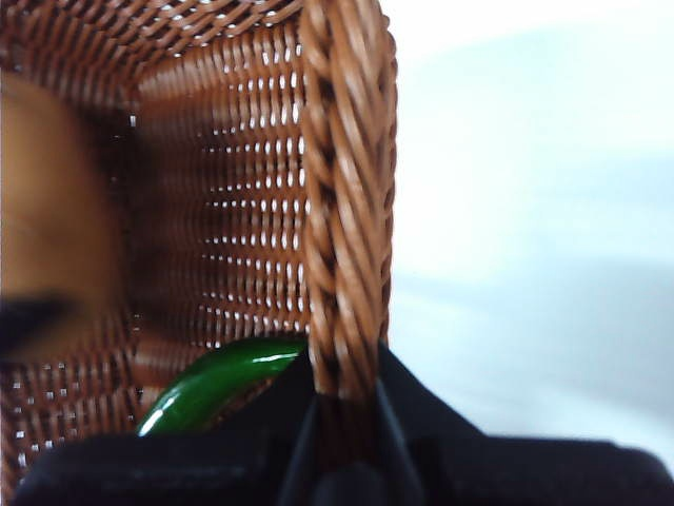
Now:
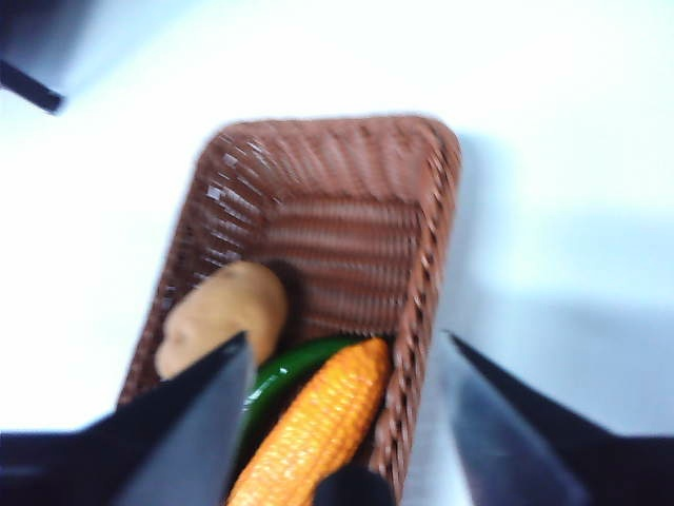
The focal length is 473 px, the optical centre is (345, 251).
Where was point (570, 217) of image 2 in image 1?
out of view
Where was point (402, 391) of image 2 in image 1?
on the gripper
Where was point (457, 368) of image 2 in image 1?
moved
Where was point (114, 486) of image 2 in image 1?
on the gripper
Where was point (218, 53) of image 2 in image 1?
hidden
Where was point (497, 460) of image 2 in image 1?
on the gripper
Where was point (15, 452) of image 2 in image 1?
on the gripper
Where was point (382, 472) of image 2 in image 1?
on the gripper
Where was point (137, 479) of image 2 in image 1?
on the gripper
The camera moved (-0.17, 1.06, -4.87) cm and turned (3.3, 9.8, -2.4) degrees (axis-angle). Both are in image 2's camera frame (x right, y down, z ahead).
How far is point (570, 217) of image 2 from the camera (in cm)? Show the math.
Same point in image 1: out of view, so can't triangulate
Depth by eye ≈ 29.3 cm
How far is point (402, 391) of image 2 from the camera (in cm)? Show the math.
Same point in image 1: it moves with the camera, so can't triangulate
Depth by eye ≈ 9.5 cm
